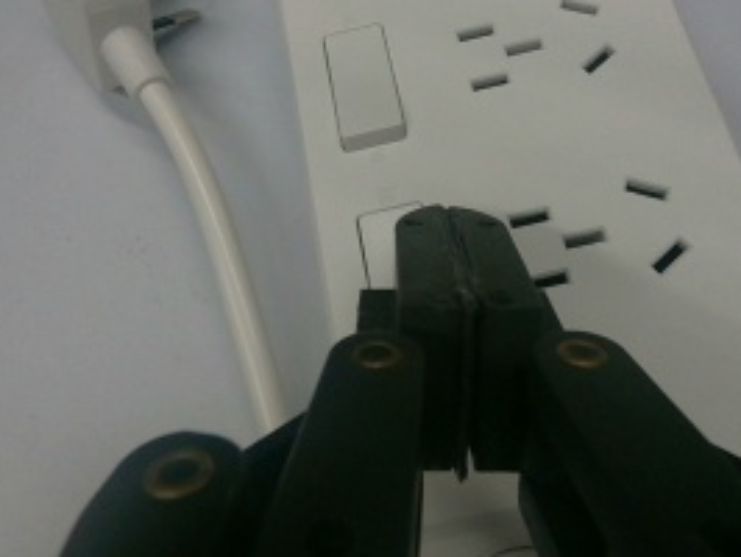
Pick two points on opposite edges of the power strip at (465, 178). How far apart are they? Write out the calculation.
Real size ≈ 8.3 cm
Opposite edges: (313, 202), (729, 139)
Size in the image = √((729 - 313)² + (202 - 139)²) = 421 px
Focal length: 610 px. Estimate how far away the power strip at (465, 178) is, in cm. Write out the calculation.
Distance from the camera = focal length × real size / size in the image = 610 × 8.3 / 421 = 12.0 cm
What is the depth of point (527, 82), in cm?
12.7
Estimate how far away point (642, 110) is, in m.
0.122
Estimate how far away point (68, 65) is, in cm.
17.5
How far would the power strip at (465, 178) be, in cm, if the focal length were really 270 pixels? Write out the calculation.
Distance from the camera = focal length × real size / size in the image = 270 × 8.3 / 421 = 5.3 cm
